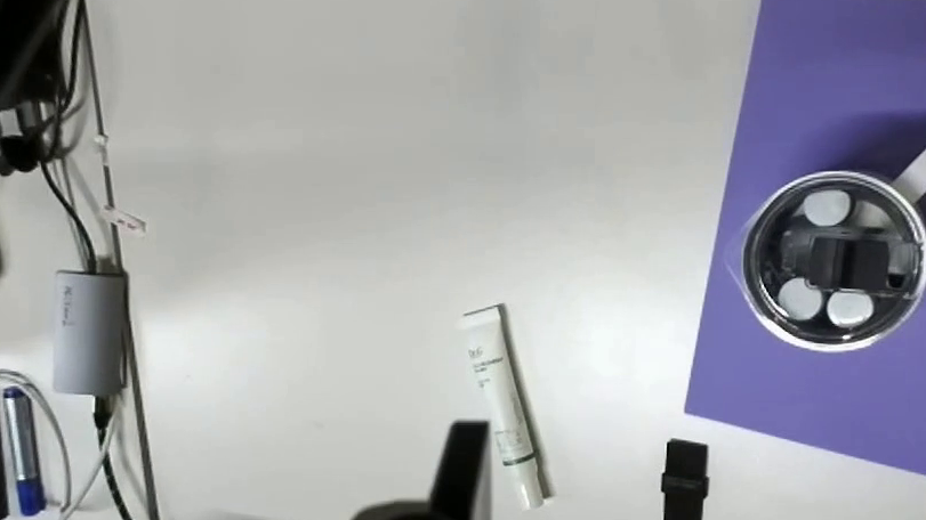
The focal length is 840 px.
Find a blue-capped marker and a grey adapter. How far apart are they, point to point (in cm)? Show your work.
Blue-capped marker: pixel (24, 449), depth ~ 79.5 cm
Grey adapter: pixel (88, 334), depth ~ 70.2 cm
Offset in the image plane ~ 15.5 cm
Depth offset = 79.5 - 70.2 = 9.3 cm
Distance = sqrt(offset in the image plane**2 + depth offset**2) = sqrt(15.5**2 + 9.3**2) = 18.1 cm
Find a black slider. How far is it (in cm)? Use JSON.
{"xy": [850, 263], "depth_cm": 39.4}
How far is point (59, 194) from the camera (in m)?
0.701
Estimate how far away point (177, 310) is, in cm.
69.6
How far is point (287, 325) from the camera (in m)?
0.657
